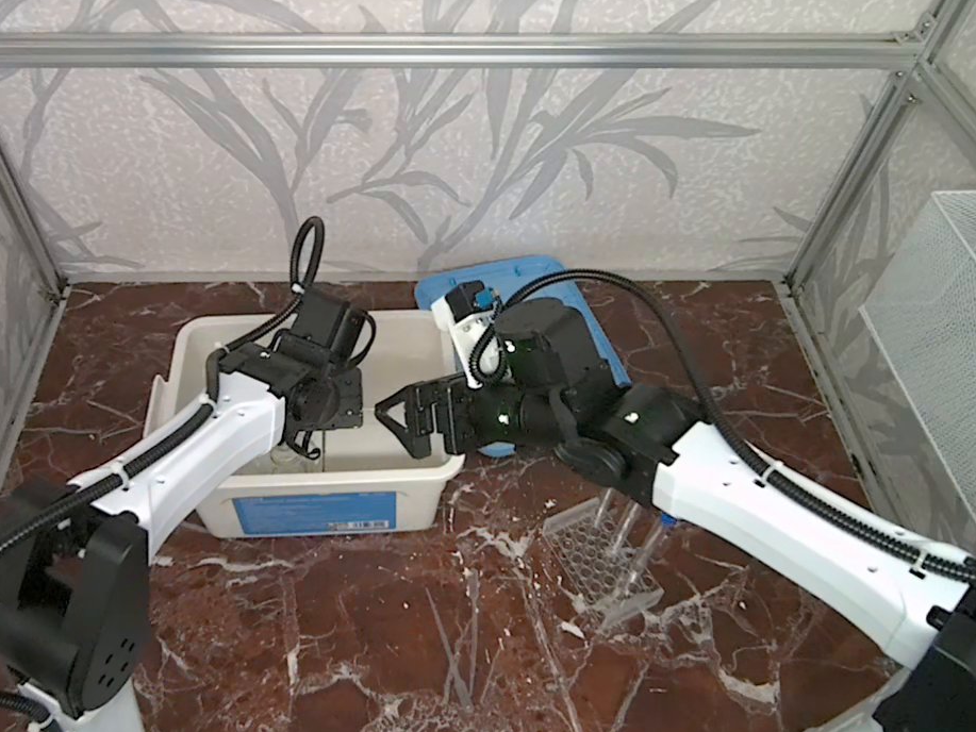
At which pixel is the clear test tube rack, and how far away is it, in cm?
(597, 551), 92.3 cm
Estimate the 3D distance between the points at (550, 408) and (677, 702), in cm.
45.0
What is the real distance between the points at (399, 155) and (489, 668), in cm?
68.4
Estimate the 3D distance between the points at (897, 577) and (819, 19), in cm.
77.6
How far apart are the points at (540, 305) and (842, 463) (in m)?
0.66
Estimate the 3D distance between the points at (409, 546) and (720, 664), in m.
0.37
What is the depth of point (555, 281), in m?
0.69
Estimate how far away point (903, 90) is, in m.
0.99
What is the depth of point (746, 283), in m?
1.27
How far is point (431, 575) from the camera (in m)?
0.93
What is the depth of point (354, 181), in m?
1.15
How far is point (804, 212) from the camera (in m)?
1.19
